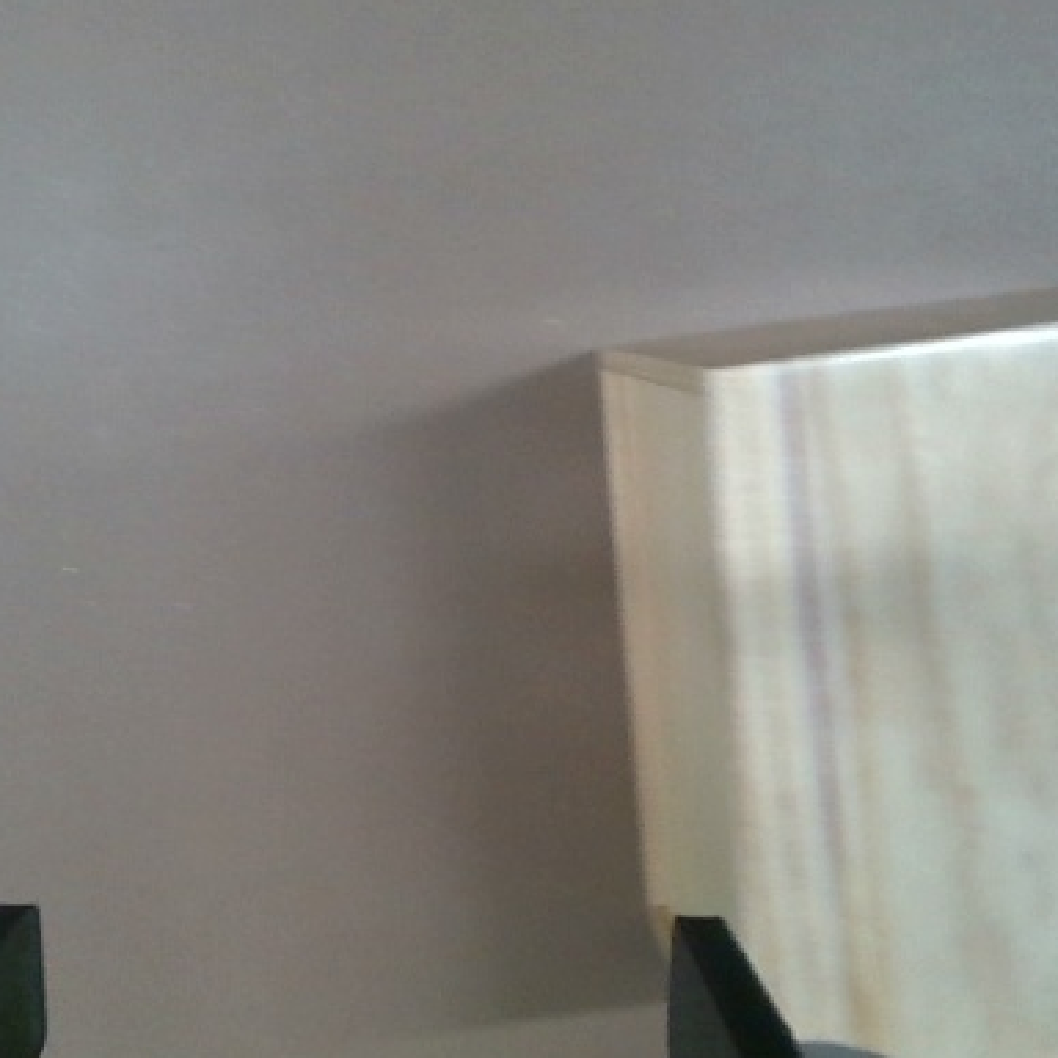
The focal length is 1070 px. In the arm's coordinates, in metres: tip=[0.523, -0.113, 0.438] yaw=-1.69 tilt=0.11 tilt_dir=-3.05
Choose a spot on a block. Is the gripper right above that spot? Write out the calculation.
Block: at (957, 563)
Going straight down, the gripper lands at: (388, 528)
Error right in the picture ≈ 0.215 m
Error up in the picture ≈ 0.016 m (measured parallel to the ground, though from here the point appears below the landing spot)
Picture right, in the arm's axes = (cos(yaw), sin(yaw)) = (cos(-1.69), sin(-1.69)) = (-0.119, -0.993)
Picture up, in the arm's axes = (-sin(yaw), cos(yaw)) = (0.993, -0.119)
Move = error right * picture right + error up * picture up = 0.215 * (-0.119, -0.993) + 0.016 * (0.993, -0.119) = (-0.010, -0.215) m
Goal = tip + move = (0.523, -0.113) + (-0.010, -0.215) = (0.513, -0.328) m
Distance to move = sqrt((-0.010)^2 + (-0.215)^2) = 0.215 m
Lined up (within 0.02 m)? 0.215 >= 0.02, so no
